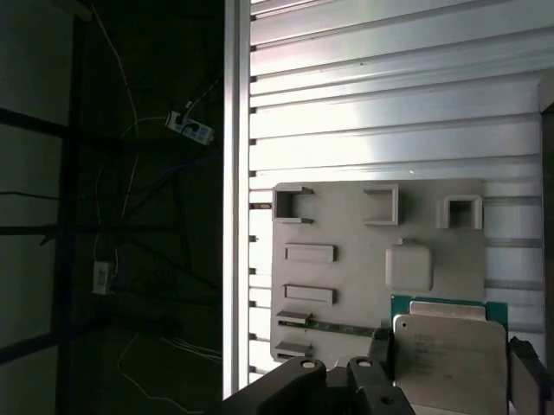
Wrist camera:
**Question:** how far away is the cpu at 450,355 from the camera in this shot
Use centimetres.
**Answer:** I'd estimate 14.3 cm.

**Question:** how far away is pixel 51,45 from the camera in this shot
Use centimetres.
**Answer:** I'd estimate 151.7 cm.

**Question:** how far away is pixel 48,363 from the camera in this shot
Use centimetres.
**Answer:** I'd estimate 156.5 cm.

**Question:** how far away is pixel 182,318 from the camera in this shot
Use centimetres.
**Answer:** I'd estimate 141.1 cm.

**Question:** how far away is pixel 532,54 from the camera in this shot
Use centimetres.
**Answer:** I'd estimate 29.2 cm.

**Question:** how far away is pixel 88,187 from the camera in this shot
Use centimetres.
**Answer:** I'd estimate 169.8 cm.

